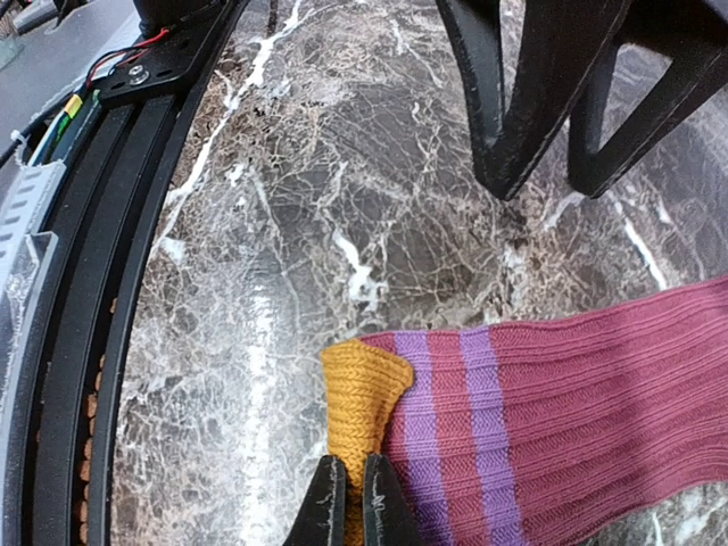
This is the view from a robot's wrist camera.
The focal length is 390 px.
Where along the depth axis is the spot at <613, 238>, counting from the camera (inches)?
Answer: 5.1 inches
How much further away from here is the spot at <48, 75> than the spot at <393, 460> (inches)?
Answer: 5.9 inches
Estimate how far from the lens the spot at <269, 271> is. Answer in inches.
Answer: 5.2 inches
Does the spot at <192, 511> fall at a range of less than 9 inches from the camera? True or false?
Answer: true
